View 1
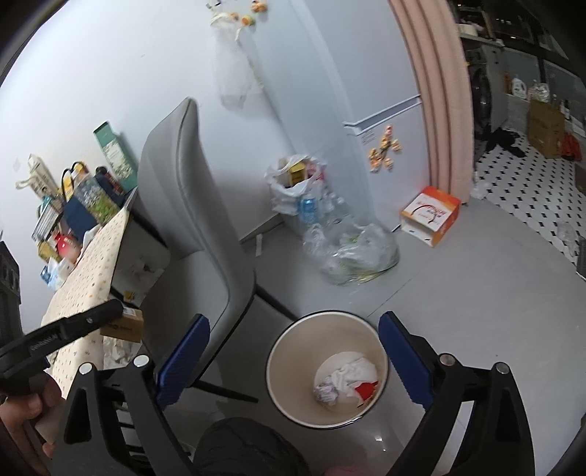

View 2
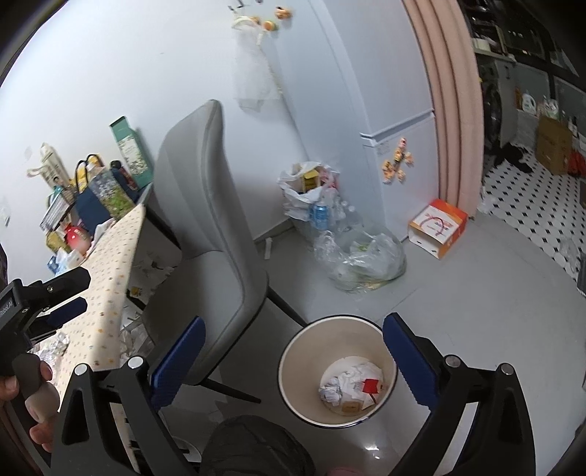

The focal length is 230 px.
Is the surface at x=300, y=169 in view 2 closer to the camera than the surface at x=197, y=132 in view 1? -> No
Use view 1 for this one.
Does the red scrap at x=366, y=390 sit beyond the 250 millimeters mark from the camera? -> Yes
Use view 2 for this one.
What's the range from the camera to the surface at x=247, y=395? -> 702 millimeters
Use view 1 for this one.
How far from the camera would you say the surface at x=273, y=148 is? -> 1104 millimeters
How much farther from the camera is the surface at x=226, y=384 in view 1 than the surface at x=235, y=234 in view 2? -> 360 millimeters
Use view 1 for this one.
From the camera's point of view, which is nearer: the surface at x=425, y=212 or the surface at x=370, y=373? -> The surface at x=370, y=373
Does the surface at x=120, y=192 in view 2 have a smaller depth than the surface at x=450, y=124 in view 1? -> Yes
